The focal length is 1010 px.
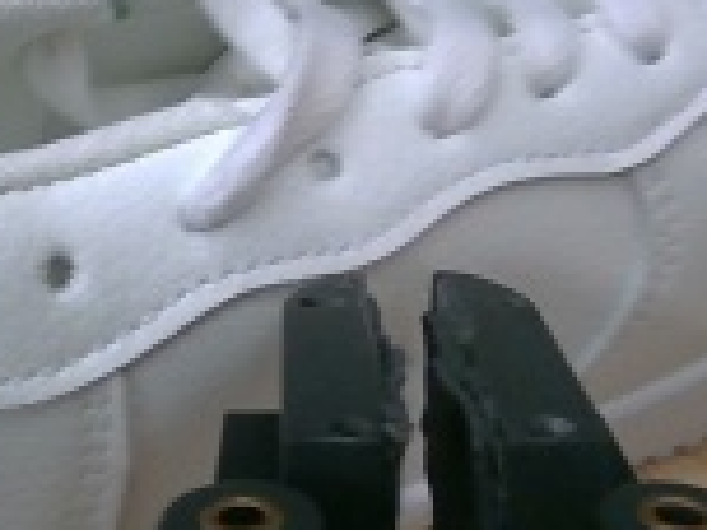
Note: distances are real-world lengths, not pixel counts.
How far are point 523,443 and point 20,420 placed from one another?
6.5 cm

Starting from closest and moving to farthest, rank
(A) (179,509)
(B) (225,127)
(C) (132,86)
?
(A) (179,509) < (B) (225,127) < (C) (132,86)

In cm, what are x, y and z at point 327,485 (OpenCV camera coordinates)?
(-0.2, 1.7, 7.6)

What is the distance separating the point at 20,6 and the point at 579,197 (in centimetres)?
7.5

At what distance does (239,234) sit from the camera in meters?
0.12

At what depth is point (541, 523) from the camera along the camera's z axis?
7.5 cm

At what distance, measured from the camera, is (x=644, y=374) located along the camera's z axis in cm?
14.4

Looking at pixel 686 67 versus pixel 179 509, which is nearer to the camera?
pixel 179 509

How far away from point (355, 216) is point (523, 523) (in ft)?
0.18

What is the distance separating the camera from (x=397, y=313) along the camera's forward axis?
0.12 metres

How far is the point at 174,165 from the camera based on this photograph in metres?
0.12

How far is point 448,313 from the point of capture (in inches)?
3.75

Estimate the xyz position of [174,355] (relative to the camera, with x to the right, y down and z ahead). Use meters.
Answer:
(-0.021, 0.011, 0.120)

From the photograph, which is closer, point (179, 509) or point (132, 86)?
point (179, 509)

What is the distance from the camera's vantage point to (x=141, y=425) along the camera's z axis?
0.12m

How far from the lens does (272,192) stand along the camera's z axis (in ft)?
0.40

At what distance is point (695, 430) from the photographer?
16.2 cm

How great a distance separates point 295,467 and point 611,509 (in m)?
0.02

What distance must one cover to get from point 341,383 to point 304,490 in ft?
0.04

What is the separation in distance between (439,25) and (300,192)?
0.03 metres

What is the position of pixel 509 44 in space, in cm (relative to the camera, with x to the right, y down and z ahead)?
(1.9, -2.7, 12.8)

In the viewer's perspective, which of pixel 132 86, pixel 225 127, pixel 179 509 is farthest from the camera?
pixel 132 86
